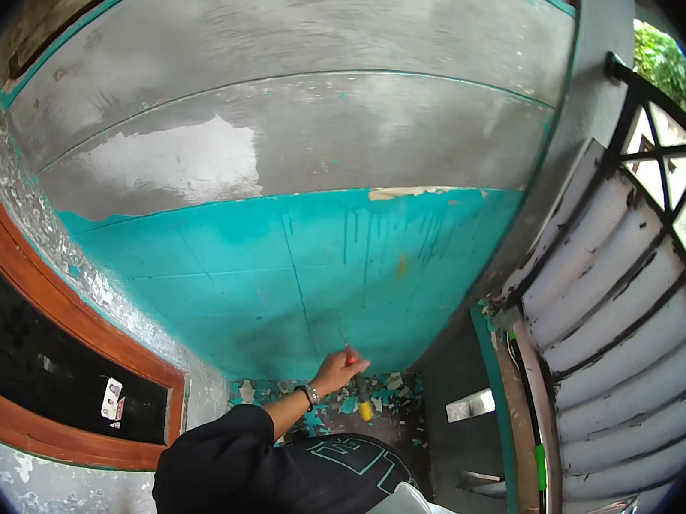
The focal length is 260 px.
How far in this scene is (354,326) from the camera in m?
0.871

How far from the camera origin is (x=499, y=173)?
0.420 meters

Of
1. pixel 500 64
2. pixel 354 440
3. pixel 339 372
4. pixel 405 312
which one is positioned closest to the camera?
pixel 500 64

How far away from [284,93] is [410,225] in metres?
0.342

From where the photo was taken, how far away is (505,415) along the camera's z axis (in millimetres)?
534

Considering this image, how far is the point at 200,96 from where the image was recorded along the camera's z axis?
270mm

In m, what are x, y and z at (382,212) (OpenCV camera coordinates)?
(0.074, -0.082, 0.484)

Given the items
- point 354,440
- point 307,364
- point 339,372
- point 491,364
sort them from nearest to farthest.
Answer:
point 354,440
point 339,372
point 491,364
point 307,364

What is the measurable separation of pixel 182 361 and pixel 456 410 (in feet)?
4.148

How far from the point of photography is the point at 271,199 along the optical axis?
433mm

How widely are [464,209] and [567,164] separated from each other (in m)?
0.273

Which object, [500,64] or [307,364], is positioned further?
[307,364]

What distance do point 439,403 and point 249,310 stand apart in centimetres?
99.4

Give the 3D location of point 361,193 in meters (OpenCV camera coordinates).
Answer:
(0.031, -0.109, 0.443)

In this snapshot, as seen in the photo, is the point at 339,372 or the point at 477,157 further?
the point at 339,372

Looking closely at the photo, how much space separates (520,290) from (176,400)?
1.314 metres

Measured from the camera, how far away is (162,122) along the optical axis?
279mm

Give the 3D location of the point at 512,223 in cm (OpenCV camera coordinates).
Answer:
(39.9, -7.8, 52.2)

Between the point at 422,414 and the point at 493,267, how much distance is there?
1087 mm

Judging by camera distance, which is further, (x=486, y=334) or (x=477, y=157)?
(x=486, y=334)

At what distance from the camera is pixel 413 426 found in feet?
4.056

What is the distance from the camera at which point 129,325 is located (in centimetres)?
62.1

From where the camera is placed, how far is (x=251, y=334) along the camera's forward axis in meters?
0.871
